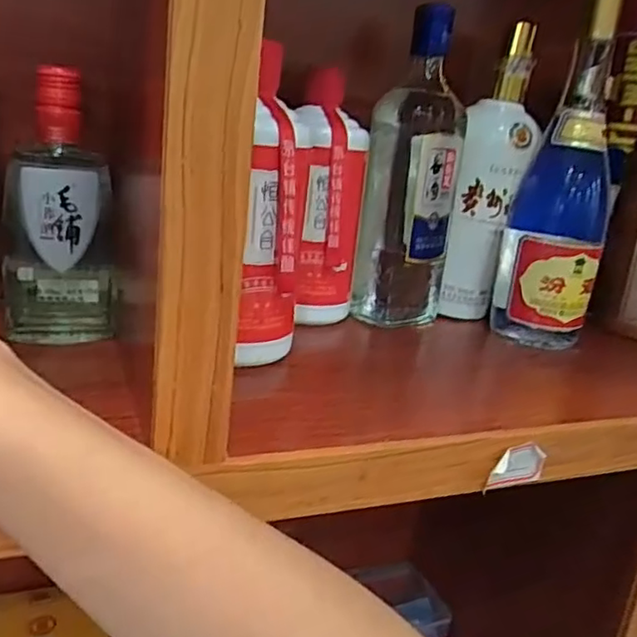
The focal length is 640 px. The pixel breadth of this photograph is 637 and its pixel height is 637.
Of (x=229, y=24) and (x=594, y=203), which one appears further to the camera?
(x=594, y=203)

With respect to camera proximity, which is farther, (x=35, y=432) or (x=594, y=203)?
(x=594, y=203)

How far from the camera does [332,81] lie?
0.475 meters

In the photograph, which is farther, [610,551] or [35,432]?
[610,551]

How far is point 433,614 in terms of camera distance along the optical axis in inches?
25.39

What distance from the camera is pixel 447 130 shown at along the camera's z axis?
50.0cm

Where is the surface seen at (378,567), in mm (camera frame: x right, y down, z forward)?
(69, 287, 742)

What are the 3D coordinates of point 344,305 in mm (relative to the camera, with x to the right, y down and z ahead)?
(21, -10, 517)

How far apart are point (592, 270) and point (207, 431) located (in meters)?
0.337

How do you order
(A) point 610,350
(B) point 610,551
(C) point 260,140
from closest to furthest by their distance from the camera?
(C) point 260,140
(B) point 610,551
(A) point 610,350

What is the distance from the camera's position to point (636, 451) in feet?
1.331

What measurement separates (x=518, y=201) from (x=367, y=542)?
430mm

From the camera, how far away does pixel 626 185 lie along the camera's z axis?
1.860 ft

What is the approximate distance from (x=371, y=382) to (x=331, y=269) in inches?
4.47

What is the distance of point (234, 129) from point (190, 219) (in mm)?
37

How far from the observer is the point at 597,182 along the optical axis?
0.487 metres

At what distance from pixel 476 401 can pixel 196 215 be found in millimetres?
358

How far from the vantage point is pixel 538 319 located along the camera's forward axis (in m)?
0.496

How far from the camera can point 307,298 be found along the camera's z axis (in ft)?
1.590

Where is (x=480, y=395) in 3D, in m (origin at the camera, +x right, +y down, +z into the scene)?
(0.134, 0.064, 0.533)

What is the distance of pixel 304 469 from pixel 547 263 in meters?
0.272

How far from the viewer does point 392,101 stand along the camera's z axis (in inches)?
18.94

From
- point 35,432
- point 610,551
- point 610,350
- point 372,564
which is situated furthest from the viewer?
point 372,564
